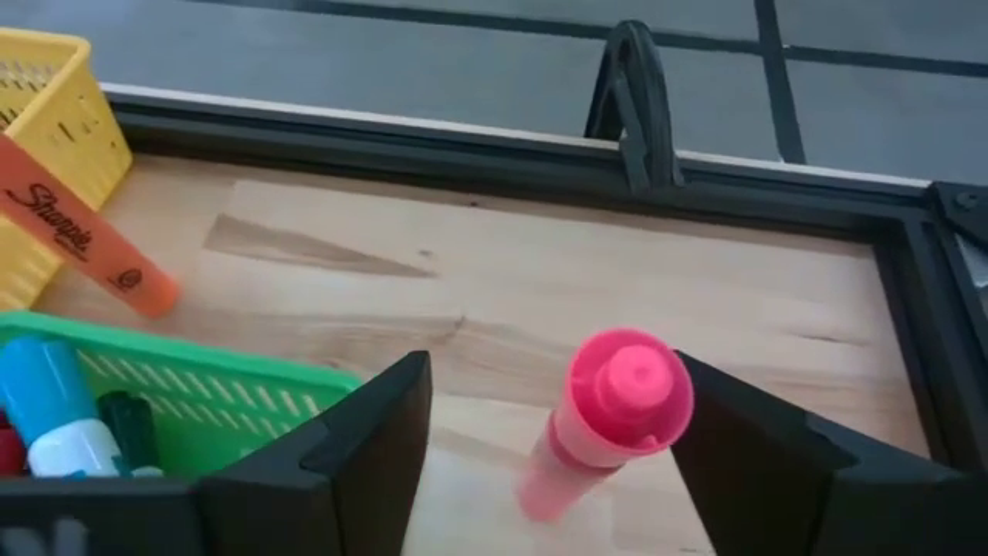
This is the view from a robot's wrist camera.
Q1. When rendering a z-buffer whose values increase with distance from the camera, which has the smaller value, the orange marker located at column 42, row 207 or the pink marker located at column 619, row 419?
A1. The pink marker

Q2. Someone ordered these by distance from the lens, farthest first: the orange marker located at column 42, row 207, then the pink marker located at column 619, row 419. Is that wrong or correct?
A2. Correct

Q3. Which way could the pink marker located at column 619, row 419 slide in the image and risk hitting the orange marker located at column 42, row 207, left or right?
A3. Left

Q4. Should I advise someone starting from the orange marker located at column 42, row 207 to search to the right in the image for the pink marker located at column 619, row 419?
A4. Yes

